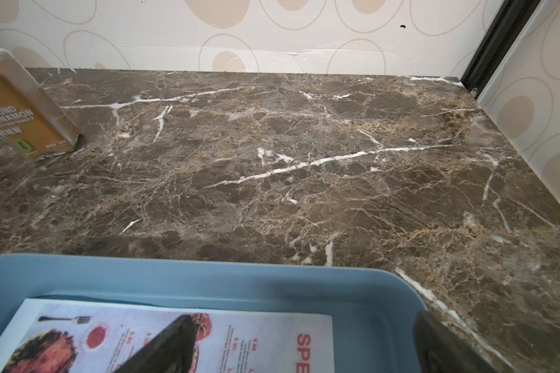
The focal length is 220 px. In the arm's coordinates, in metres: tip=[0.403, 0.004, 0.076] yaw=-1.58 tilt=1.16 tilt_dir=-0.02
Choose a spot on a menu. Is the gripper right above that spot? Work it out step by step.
Menu: pixel (64, 343)
Where the gripper would land: (302, 347)
Offset right in the picture ≈ -0.149 m
Offset up in the picture ≈ 0.001 m
Picture right, in the arm's axes = (cos(yaw), sin(yaw)) = (cos(-1.58), sin(-1.58)) = (-0.009, -1.000)
Picture up, in the arm's axes = (-sin(yaw), cos(yaw)) = (1.000, -0.009)
Move = offset right * picture right + offset up * picture up = -0.149 * (-0.009, -1.000) + 0.001 * (1.000, -0.009) = (0.002, 0.149) m
New position = tip + move = (0.403, 0.004) + (0.002, 0.149) = (0.405, 0.153) m
Length of the move = sqrt(0.002^2 + 0.149^2) = 0.149 m
Lined up (within 0.02 m)? 0.149 >= 0.02, so no
